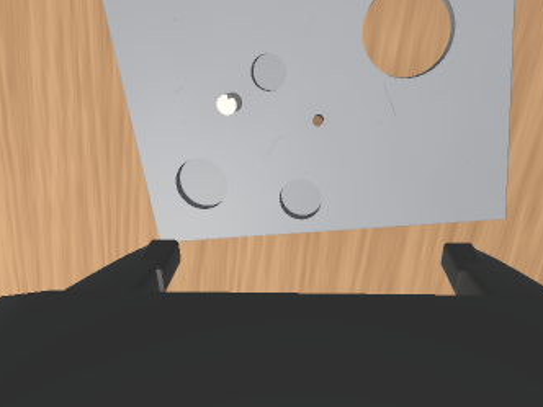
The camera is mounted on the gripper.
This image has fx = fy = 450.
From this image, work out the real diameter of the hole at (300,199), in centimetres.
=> 2
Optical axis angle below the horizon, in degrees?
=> 69
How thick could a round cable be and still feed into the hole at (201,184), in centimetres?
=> 3
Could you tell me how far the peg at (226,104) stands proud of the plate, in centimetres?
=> 1
